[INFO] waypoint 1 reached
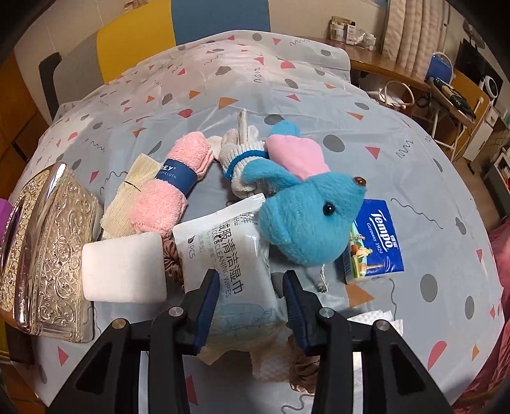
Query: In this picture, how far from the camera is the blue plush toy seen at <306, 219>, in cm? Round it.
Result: 11
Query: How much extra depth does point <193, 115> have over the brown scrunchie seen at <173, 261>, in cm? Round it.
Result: 11
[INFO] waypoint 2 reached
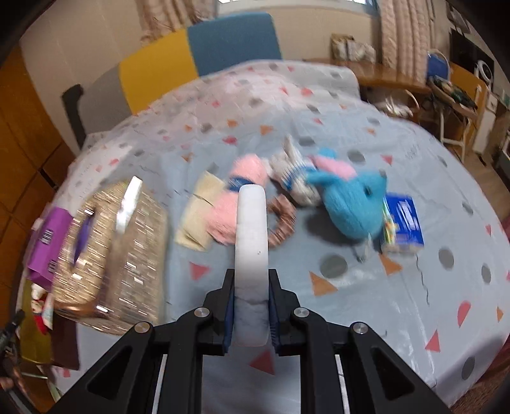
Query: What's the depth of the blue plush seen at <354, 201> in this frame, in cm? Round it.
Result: 16
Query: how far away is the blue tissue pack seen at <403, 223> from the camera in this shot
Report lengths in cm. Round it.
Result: 17
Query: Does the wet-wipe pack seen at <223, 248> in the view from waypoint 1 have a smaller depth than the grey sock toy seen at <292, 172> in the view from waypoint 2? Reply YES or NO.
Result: YES
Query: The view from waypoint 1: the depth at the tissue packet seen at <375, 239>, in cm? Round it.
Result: 14
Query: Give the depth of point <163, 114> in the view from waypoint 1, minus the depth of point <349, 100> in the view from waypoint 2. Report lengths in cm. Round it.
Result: -12
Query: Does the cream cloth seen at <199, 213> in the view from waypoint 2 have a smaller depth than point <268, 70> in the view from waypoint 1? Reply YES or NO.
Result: YES
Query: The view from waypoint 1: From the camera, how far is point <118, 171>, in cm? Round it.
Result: 23
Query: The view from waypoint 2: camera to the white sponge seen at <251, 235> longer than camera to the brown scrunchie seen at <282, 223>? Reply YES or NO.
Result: NO
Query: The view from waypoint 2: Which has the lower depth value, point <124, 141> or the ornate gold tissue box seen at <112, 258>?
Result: ornate gold tissue box seen at <112, 258>
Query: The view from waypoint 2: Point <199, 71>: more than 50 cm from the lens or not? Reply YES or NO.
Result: YES
